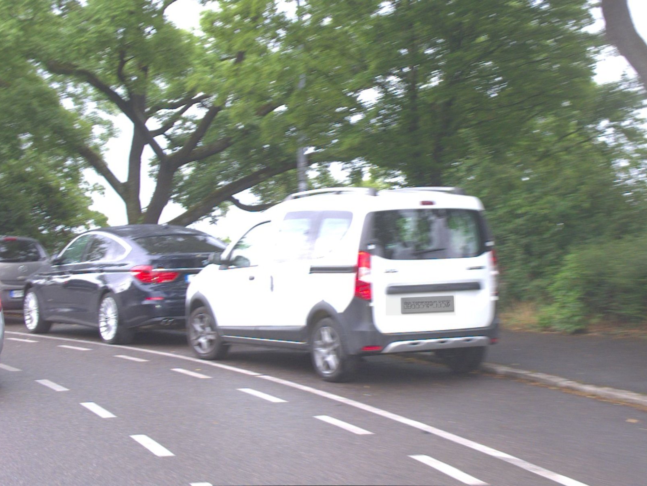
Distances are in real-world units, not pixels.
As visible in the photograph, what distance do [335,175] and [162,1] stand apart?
18.9 feet

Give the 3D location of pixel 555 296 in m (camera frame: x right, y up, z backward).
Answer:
(2.98, -0.68, -17.79)

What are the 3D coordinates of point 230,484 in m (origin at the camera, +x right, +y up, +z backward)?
(-0.56, -1.44, -8.38)

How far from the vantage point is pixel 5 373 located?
12.4 m

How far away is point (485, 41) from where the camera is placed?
2123 centimetres

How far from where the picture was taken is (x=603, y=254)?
15949 millimetres

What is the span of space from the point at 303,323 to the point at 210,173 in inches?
737

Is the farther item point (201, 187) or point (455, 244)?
point (201, 187)

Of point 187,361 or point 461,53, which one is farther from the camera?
point 461,53

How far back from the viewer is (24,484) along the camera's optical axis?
8610mm

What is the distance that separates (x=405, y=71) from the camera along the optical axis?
2015 cm

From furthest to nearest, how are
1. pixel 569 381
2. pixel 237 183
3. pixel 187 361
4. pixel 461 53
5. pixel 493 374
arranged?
pixel 237 183, pixel 461 53, pixel 187 361, pixel 493 374, pixel 569 381

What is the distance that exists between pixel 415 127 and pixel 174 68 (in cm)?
796

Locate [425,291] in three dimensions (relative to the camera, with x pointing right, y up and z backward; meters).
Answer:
(0.94, -0.45, -12.87)

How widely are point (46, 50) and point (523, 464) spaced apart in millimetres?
18506

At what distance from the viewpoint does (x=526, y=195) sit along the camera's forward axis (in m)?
20.0

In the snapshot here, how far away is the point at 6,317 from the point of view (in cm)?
1252

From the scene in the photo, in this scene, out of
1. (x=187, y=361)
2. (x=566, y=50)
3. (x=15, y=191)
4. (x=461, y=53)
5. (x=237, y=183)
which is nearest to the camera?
(x=187, y=361)

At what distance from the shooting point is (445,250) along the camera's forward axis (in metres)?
13.6

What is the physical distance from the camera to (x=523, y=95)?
2099cm

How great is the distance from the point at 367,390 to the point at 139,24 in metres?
12.9

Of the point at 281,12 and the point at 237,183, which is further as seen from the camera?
the point at 237,183

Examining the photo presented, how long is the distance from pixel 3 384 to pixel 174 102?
20445 mm
